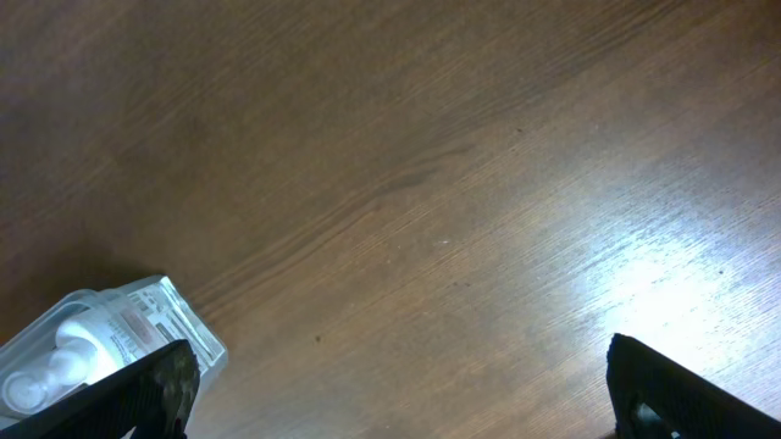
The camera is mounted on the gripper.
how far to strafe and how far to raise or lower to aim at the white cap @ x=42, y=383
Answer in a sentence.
Shift 241 millimeters left and 148 millimeters down.
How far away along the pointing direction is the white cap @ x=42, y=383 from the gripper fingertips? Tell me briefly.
Roughly 128 millimeters.
